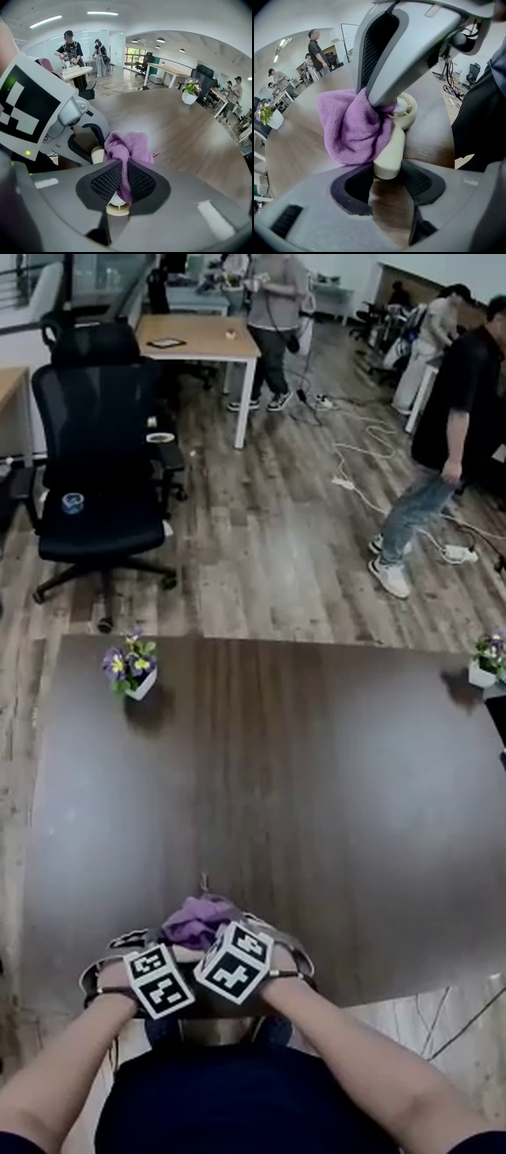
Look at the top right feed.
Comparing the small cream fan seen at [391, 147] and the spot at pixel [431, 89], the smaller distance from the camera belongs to the small cream fan seen at [391, 147].
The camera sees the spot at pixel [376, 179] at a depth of 0.10 meters.
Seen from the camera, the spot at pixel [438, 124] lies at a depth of 0.14 meters.
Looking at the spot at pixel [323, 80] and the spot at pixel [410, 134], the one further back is the spot at pixel [323, 80].
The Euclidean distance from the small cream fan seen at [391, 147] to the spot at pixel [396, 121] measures 0.03 meters.
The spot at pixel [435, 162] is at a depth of 0.10 meters.
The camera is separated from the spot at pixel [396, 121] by 0.09 meters.
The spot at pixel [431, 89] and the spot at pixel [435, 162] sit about 0.26 meters from each other.
